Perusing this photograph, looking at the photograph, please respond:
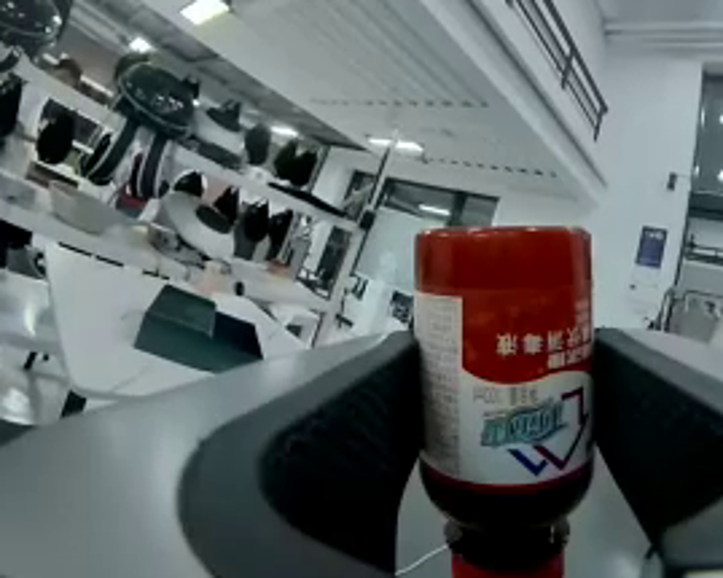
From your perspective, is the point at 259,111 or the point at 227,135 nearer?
the point at 227,135

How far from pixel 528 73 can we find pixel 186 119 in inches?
88.33

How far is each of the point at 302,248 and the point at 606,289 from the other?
3125 millimetres

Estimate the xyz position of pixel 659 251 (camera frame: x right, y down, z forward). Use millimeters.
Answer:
(3052, -195, 3562)

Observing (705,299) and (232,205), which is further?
(705,299)

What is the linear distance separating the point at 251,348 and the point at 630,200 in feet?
14.098

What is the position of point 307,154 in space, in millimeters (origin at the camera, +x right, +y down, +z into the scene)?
(-353, -788, 2471)

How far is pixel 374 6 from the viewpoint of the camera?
2.370m

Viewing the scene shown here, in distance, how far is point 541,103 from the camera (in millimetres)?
2750

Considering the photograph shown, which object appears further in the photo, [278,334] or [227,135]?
[227,135]

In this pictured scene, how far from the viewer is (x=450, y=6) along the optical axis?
1.862m

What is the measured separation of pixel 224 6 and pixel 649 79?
15.480 ft

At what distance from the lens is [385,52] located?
3.017m

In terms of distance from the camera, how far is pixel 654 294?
3.583 m

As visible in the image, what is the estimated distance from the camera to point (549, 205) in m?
4.491

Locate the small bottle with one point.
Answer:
[501, 388]

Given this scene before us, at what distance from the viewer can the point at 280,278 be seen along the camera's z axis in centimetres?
237.0

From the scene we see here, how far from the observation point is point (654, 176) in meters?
3.607
